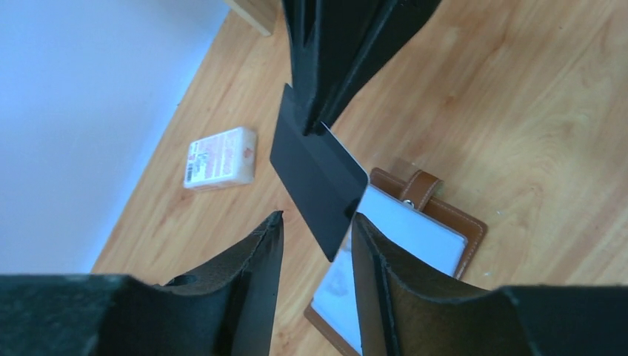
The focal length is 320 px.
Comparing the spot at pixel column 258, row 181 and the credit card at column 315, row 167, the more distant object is the spot at pixel column 258, row 181.
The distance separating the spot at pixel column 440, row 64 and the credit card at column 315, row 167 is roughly 20.9 cm.
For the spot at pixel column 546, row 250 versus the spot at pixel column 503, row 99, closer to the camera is the spot at pixel column 546, row 250.
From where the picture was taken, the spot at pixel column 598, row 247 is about 20.0 cm away.
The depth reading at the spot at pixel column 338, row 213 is 13.8 cm.
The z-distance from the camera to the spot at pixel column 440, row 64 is 29.6 cm.
